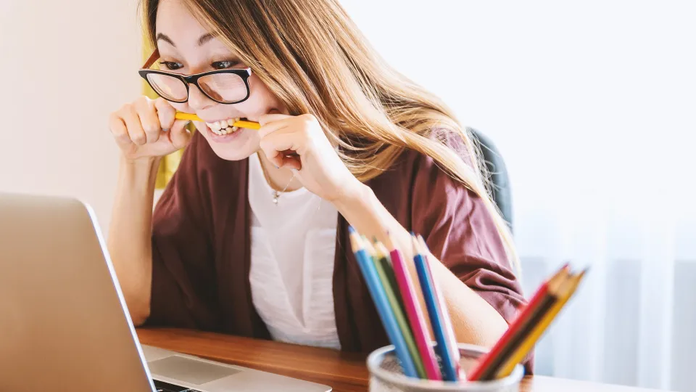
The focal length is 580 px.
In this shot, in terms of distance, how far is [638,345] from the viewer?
1.59 meters

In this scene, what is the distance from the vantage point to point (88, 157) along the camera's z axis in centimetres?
245

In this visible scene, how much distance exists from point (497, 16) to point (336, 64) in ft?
3.06

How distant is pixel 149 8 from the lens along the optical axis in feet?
3.38

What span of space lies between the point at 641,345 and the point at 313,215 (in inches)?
41.2

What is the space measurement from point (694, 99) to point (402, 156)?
93 cm

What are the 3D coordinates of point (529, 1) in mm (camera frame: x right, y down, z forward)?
(515, -552, 1659)

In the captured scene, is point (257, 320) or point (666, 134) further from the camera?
point (666, 134)

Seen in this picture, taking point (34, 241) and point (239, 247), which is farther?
point (239, 247)

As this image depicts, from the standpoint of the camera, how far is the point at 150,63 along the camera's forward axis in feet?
3.39

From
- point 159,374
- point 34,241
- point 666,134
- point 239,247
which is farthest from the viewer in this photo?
point 666,134

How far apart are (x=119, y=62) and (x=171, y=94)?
59.5 inches

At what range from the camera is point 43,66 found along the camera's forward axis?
241 centimetres

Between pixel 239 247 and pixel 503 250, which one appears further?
pixel 239 247

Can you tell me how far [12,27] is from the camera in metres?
2.39

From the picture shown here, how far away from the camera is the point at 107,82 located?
2.40 meters

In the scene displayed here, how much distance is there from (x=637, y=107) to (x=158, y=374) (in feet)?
4.56

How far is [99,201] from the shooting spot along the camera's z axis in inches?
97.0

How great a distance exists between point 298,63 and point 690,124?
111cm

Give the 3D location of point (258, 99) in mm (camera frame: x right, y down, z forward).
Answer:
(-143, -153, 934)

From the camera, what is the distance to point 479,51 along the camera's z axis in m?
1.75

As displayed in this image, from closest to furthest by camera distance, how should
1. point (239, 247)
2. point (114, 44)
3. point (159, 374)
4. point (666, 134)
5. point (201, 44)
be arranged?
point (159, 374) → point (201, 44) → point (239, 247) → point (666, 134) → point (114, 44)

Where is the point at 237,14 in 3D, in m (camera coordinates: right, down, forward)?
(-0.17, -0.27, 0.88)
